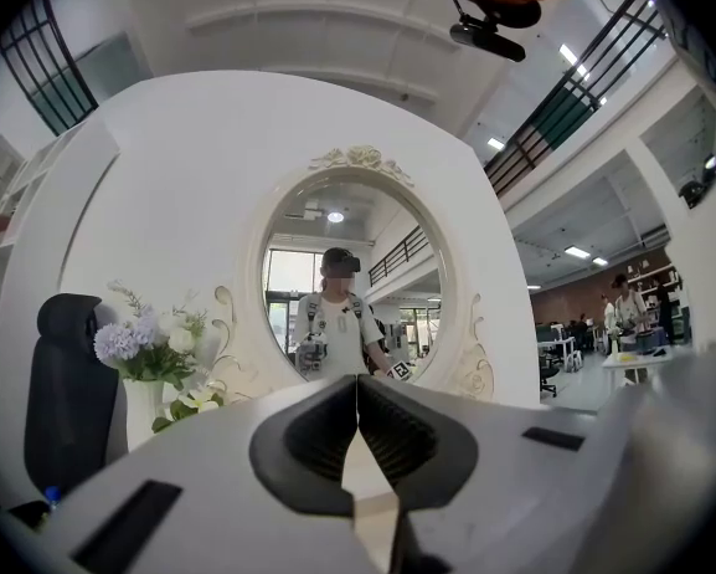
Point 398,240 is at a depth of 487 mm.
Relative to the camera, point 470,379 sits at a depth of 381 mm.
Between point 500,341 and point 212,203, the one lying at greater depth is point 500,341.
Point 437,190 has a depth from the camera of 551 mm.
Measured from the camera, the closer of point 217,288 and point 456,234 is point 217,288.
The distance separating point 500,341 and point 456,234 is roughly 340 mm.
